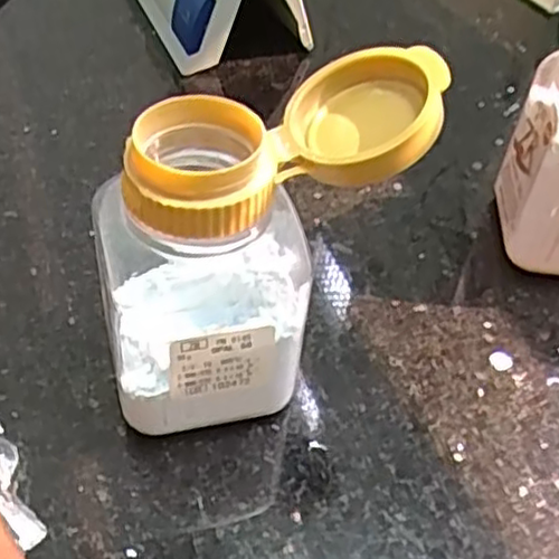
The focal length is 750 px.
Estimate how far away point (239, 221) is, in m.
0.144
